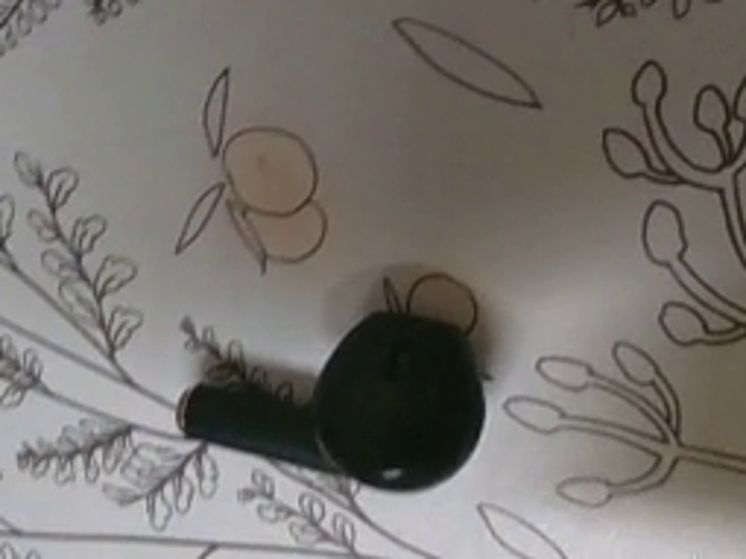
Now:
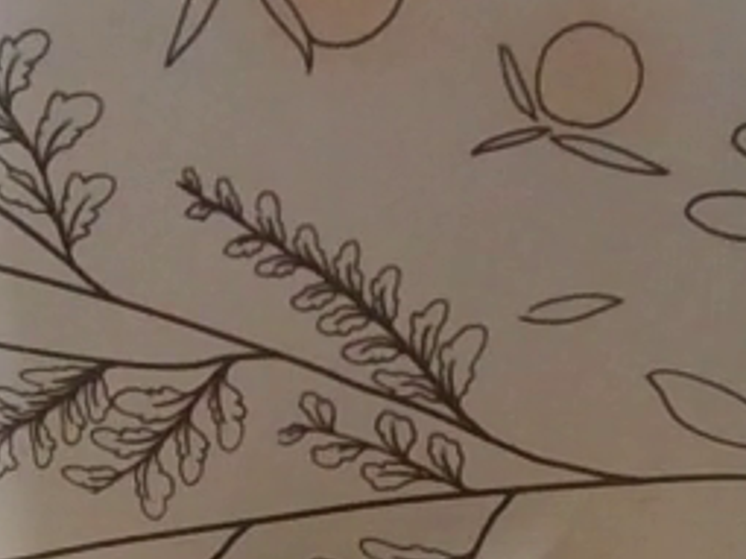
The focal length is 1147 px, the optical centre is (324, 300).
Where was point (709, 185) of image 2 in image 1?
[520, 392]
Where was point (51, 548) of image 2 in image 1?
[92, 533]
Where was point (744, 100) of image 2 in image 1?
[544, 342]
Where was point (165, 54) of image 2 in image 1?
[175, 245]
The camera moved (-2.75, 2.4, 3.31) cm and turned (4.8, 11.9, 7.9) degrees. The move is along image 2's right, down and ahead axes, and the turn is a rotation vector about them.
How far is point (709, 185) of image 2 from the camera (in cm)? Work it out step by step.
In image 1: (520, 392)
Lens distortion: small
Without the rotation = (520, 392) rotated by (-4.8, -11.9, -7.9) degrees = (299, 476)
Shift in x = 299 - 709 = -410 px
Pixels from centre = 299 - 324 = -25 px
Depth = (focal length × move right - pixels from centre × move ahead) / shift = (1147 × (-2.75) - (-25) × 3.31) / (-410) = (-3154.25 - (-82.75)) / (-410) = -3071.5 / (-410) = 7.5 cm
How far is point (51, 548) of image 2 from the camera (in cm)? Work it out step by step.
In image 1: (92, 533)
Lens distortion: small
Without the rotation = (92, 533) rotated by (-4.8, -11.9, -7.9) degrees = (-133, 704)
Shift in x = -133 - 51 = -184 px
Pixels from centre = -133 - 324 = -457 px
Depth = (focal length × move right - pixels from centre × move ahead) / shift = (1147 × (-2.75) - (-457) × 3.31) / (-184) = (-3154.25 - (-1512.67)) / (-184) = -1641.58 / (-184) = 8.9 cm
